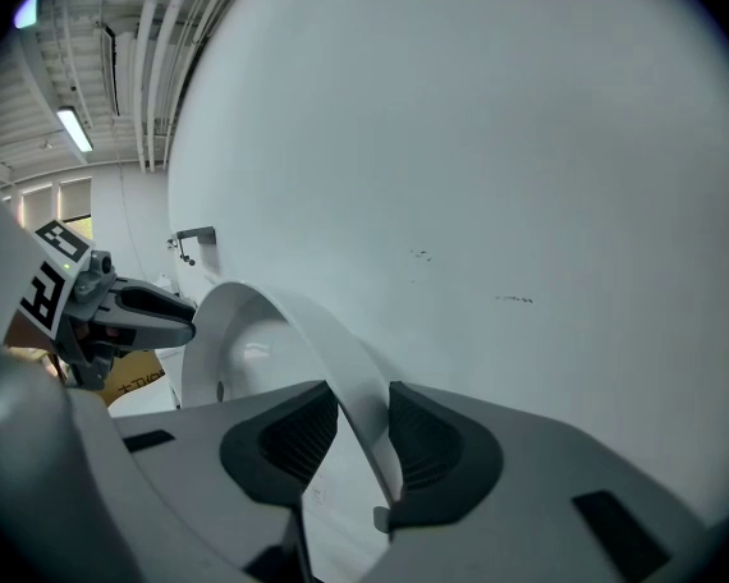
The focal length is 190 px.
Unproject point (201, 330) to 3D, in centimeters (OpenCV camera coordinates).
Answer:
(-16.4, 4.0, 16.0)

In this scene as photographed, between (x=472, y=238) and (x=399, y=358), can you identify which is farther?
(x=399, y=358)

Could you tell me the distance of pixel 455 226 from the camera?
11.6 cm

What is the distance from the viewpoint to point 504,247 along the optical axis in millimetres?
101

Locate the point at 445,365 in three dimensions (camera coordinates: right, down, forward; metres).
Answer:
(0.065, 0.059, 0.143)

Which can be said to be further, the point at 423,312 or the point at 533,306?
the point at 423,312

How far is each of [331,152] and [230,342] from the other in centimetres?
21.2

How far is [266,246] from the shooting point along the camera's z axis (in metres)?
0.27

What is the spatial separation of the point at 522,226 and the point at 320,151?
0.613ft

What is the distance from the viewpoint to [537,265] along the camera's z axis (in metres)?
0.09

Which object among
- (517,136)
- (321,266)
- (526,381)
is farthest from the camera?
(321,266)

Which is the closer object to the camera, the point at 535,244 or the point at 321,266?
the point at 535,244

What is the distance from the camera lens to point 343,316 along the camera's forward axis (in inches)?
7.84

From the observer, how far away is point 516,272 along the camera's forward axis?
10.0 centimetres

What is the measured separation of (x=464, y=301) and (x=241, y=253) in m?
0.38

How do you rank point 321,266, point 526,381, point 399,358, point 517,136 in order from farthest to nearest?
point 321,266
point 399,358
point 526,381
point 517,136

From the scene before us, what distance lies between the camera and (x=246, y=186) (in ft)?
0.90

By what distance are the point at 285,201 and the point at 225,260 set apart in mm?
309

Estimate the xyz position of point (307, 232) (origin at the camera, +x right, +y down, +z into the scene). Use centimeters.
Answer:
(-6.2, -6.5, 20.3)

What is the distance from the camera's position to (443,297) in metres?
0.13

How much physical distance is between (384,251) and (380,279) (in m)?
0.02

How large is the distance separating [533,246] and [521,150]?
0.06 m

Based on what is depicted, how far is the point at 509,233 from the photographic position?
0.10 metres
